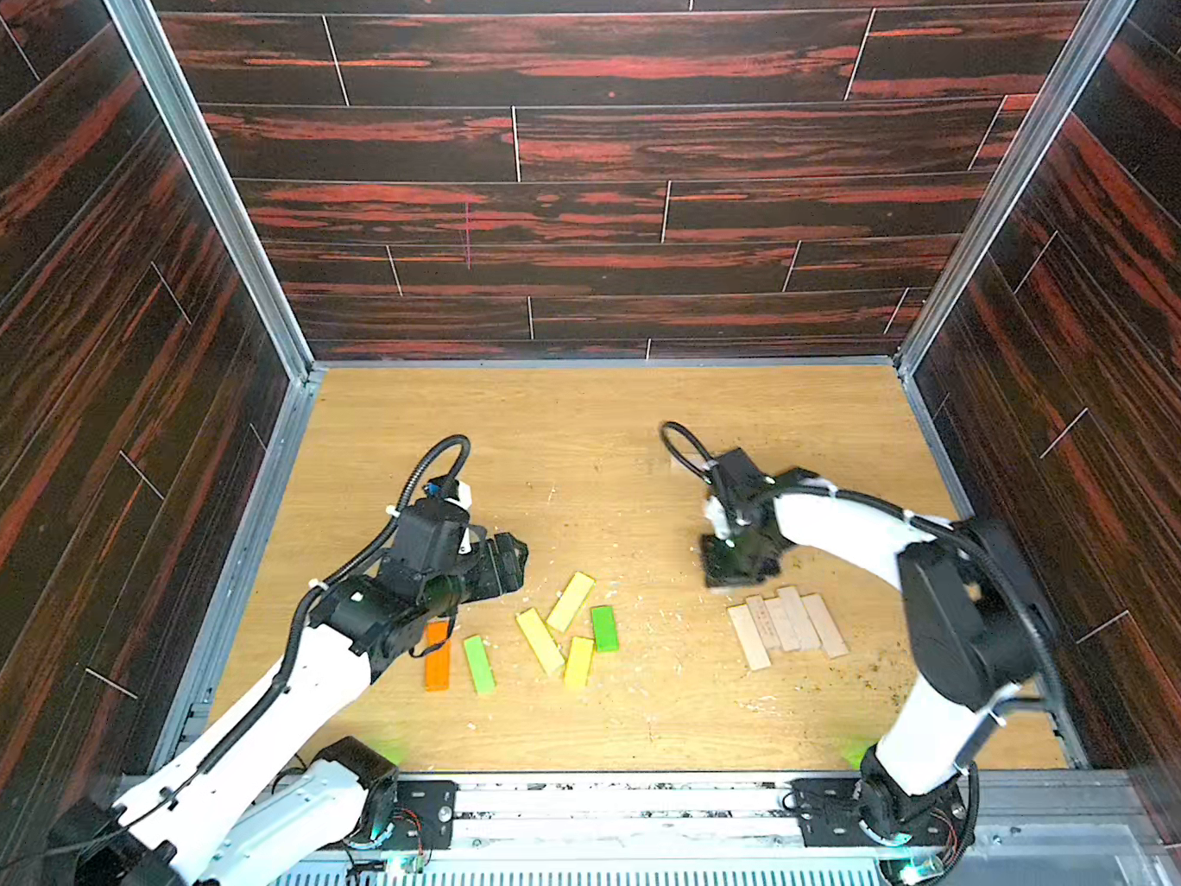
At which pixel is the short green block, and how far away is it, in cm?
(606, 636), 88.4 cm
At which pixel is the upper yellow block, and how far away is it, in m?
(566, 607), 0.908 m
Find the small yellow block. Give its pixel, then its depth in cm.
(581, 648), 86.5 cm
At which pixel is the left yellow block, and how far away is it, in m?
(552, 661), 0.859 m
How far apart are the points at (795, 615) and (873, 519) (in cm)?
36.0
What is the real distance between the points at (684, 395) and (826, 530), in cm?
58.2
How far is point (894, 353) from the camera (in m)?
1.243
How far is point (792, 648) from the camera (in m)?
0.866
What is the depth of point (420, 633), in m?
0.589
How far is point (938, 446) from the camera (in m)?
1.151
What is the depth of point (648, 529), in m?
0.988
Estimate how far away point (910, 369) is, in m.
1.241
